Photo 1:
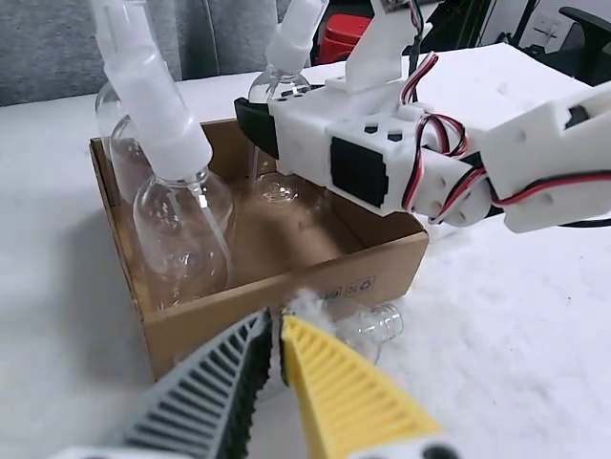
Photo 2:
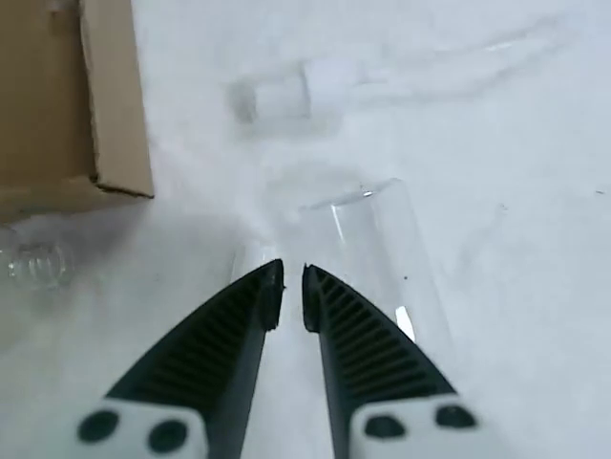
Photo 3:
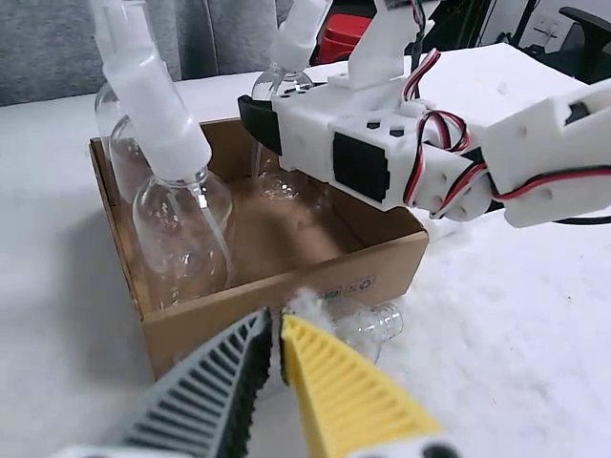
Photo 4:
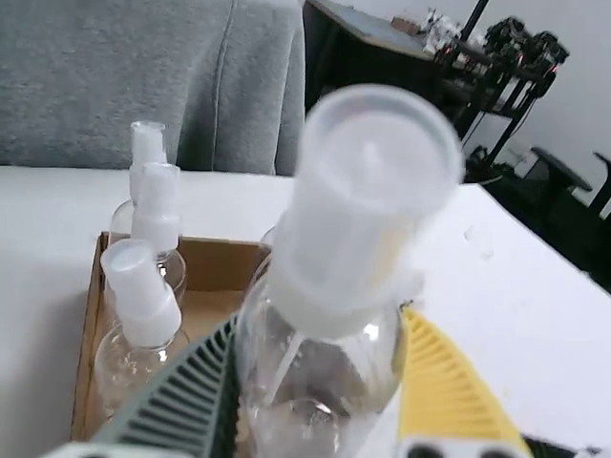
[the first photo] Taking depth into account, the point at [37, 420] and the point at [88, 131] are 0.255 meters apart.
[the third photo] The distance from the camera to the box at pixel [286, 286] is 0.209 meters.
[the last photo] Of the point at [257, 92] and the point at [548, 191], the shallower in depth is the point at [257, 92].
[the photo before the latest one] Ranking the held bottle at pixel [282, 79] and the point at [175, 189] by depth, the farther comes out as the held bottle at pixel [282, 79].
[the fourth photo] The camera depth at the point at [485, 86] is 1.519 meters.
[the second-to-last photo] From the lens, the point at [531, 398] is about 0.221 meters away.
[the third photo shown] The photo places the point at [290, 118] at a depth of 0.211 meters.
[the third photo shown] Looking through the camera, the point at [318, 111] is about 0.203 meters away.
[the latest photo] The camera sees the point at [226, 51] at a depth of 0.419 meters.
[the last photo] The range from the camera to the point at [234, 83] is 0.450 meters.
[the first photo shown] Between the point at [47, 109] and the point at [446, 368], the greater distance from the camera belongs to the point at [47, 109].
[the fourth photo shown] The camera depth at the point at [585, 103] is 1.810 meters.
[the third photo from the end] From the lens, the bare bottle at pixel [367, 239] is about 0.190 meters away.
